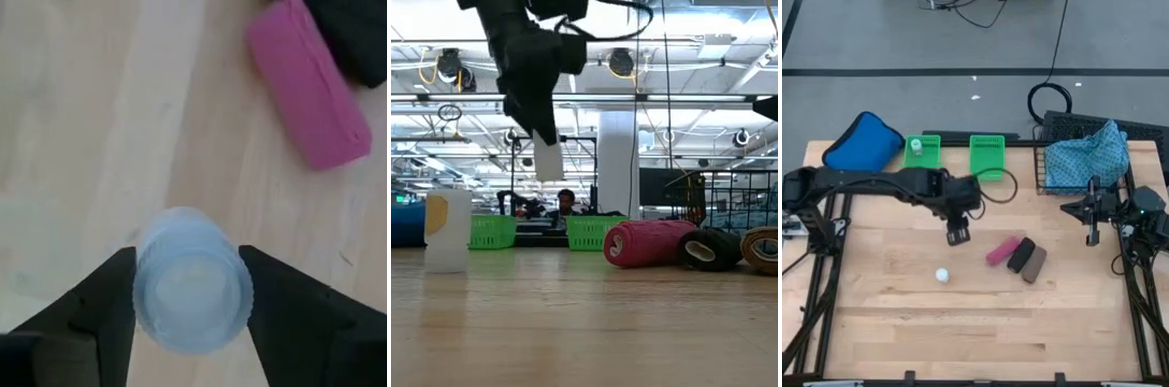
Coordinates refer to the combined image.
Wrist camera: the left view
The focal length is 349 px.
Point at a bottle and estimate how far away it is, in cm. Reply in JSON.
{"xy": [191, 281], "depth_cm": 8.4}
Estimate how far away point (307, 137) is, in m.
0.216
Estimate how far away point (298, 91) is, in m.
0.209
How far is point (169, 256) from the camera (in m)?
0.084
